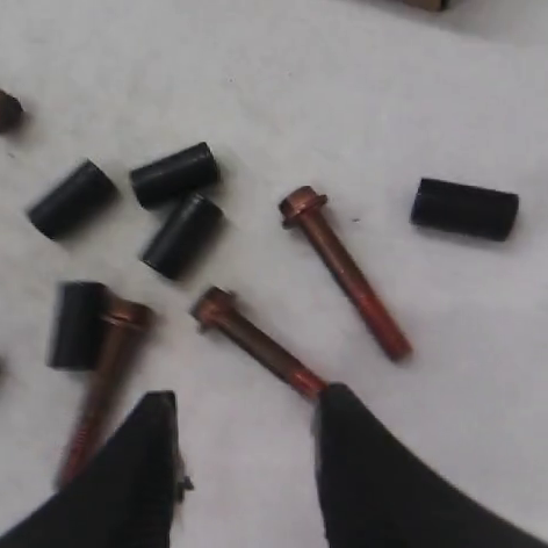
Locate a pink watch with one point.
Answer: I can't tell, because I don't see any pink watch.
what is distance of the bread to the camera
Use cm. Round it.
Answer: I can't see the bread here.
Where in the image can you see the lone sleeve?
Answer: [466, 209]
